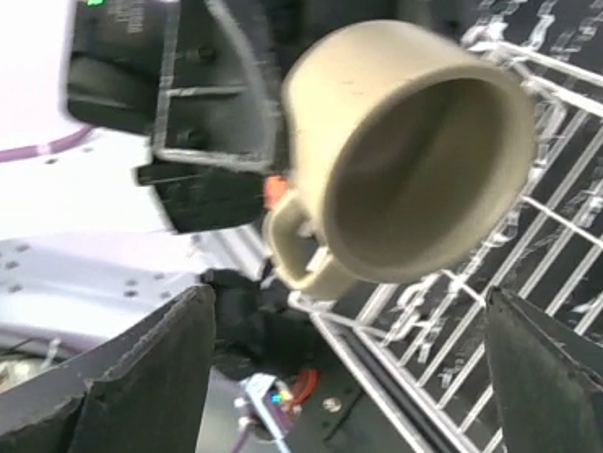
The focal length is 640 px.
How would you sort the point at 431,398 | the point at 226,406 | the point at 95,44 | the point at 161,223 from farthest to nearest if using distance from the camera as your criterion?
the point at 226,406 → the point at 431,398 → the point at 161,223 → the point at 95,44

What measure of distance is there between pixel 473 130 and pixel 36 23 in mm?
646

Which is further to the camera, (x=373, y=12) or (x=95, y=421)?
(x=373, y=12)

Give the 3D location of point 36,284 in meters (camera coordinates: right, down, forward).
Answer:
(-0.204, 0.045, 0.509)

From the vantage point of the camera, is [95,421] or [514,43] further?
[514,43]

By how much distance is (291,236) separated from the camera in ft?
0.657

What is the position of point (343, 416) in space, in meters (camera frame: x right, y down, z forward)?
(0.040, 0.178, 0.596)

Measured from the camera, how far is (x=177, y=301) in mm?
133

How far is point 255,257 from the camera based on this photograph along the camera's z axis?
787 millimetres

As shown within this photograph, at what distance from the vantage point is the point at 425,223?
0.632 feet

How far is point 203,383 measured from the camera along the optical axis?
14.1 cm

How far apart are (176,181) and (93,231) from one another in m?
0.078

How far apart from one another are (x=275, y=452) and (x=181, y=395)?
22.26 inches

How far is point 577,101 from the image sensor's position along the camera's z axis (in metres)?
0.519

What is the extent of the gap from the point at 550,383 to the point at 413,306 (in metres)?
0.497

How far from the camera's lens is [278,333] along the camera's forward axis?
0.626 meters

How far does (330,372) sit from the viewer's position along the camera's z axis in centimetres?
62.5

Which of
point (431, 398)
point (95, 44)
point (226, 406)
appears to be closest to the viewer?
point (95, 44)

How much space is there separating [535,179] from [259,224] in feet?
1.235

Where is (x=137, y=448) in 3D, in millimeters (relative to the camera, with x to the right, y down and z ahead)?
(-25, 34, 100)

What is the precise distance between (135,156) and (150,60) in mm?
90

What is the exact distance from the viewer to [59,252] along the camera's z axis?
530mm

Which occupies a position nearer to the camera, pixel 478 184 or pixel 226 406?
pixel 478 184
